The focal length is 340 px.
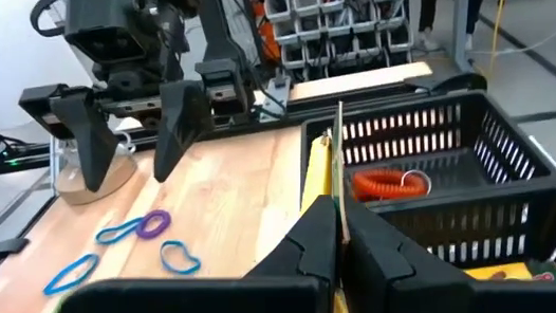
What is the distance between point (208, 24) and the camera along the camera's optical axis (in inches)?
22.65

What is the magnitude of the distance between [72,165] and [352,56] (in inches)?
75.98

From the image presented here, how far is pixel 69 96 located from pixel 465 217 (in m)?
0.311

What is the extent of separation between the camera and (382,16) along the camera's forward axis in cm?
207.7

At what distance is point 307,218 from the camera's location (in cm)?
8.5

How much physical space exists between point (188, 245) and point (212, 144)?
25.4cm

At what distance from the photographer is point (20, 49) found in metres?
0.502

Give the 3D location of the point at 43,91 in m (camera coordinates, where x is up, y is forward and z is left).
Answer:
(0.054, 0.291, 0.193)

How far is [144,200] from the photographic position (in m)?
0.604

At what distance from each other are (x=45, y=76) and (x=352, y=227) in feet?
1.953

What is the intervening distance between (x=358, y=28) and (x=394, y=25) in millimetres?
224

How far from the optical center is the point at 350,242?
0.082 m

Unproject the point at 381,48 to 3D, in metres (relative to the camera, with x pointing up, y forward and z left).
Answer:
(0.710, 2.179, -0.677)

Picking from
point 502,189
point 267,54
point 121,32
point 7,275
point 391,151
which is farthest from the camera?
point 267,54

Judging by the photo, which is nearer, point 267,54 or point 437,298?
point 437,298

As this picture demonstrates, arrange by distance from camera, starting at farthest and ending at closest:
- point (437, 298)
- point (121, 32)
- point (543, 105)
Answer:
point (543, 105)
point (121, 32)
point (437, 298)

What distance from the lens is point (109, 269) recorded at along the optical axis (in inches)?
19.44

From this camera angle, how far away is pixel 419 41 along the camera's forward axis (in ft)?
8.643

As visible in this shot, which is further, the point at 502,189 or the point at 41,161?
the point at 41,161

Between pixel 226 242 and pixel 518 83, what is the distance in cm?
230.4

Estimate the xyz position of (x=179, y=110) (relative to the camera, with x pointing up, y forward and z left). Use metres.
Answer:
(0.037, 0.278, 0.078)

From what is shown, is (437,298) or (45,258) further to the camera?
(45,258)

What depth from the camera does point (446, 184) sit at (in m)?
0.270
